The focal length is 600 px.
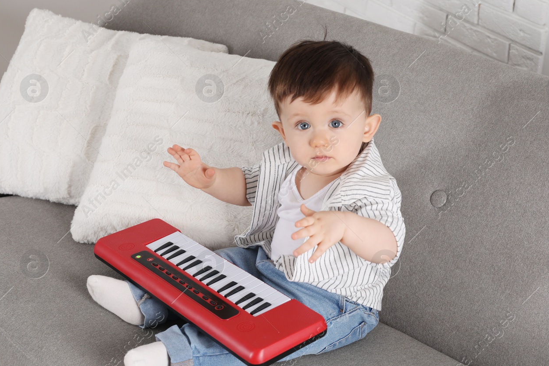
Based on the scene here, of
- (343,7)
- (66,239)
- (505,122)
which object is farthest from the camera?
(343,7)

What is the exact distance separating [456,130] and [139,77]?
0.70 meters

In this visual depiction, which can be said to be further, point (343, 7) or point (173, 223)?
point (343, 7)

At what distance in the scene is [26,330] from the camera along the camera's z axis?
1081 mm

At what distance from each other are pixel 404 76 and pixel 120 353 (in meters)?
0.76

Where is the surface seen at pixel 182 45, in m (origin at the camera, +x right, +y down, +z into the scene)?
(-0.22, -0.33, 1.43)

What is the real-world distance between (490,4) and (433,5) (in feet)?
0.62

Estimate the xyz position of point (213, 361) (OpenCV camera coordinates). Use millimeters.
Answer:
(-97, 286, 973)

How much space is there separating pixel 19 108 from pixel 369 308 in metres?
0.97

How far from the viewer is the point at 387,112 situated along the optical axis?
1223 millimetres

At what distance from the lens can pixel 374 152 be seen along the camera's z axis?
3.53 feet

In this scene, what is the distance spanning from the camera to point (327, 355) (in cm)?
106

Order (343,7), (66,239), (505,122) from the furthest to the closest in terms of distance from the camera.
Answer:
(343,7) > (66,239) > (505,122)

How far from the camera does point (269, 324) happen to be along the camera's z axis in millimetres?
955

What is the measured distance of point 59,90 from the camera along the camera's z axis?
1.49 meters

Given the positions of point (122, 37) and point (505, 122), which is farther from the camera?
point (122, 37)

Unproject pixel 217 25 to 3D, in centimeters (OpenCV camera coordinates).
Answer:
(-15, -42, 159)

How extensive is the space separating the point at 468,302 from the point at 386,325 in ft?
0.60

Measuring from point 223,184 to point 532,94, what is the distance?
60 centimetres

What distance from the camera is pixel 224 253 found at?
1176 millimetres

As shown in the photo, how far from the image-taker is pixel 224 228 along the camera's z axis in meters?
1.26

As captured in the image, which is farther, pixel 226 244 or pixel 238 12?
pixel 238 12

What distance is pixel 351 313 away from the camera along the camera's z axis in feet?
3.51
